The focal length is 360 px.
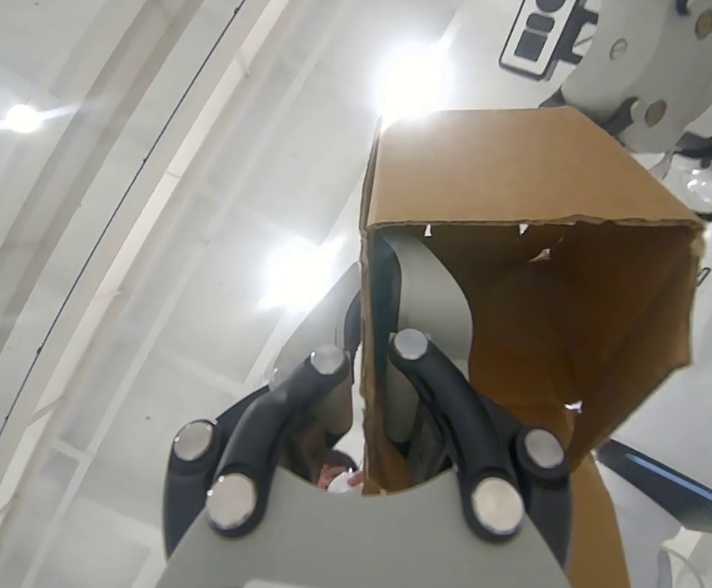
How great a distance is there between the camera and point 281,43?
3.543 meters

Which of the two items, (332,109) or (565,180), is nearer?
(565,180)

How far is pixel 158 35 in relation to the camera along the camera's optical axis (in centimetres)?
327.2

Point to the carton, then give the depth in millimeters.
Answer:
[529, 179], 97 millimeters

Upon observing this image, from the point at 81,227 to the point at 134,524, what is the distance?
4.186 meters

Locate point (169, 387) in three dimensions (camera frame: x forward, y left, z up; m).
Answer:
(4.776, 2.371, -1.209)

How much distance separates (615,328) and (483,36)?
4246 mm

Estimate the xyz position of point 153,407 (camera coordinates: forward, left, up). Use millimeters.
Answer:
(4843, 2617, -1486)

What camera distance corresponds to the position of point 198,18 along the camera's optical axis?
3.232m

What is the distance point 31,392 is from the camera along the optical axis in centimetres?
412.0

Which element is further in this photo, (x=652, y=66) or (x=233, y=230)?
(x=233, y=230)

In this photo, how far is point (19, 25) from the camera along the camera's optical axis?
2957mm

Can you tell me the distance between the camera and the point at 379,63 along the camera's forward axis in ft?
11.467

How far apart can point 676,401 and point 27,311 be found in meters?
5.335

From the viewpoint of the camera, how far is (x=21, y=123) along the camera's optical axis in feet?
10.435

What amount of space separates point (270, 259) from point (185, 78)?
6.876 ft

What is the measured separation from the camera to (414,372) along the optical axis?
8.2 cm

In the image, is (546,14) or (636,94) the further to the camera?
(546,14)
